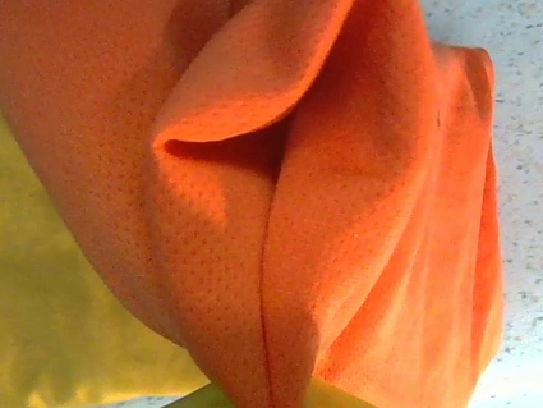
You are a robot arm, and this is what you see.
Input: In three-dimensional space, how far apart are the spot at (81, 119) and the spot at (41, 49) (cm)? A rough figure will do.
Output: 1 centimetre.
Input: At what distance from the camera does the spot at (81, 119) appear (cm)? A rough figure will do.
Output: 7 centimetres.
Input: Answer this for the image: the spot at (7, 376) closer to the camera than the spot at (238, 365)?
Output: No.
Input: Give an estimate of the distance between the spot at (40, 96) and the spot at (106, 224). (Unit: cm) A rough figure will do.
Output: 2 centimetres.
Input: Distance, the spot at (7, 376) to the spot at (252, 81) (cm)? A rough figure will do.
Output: 32 centimetres.
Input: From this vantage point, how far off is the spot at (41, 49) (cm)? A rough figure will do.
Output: 7 centimetres.
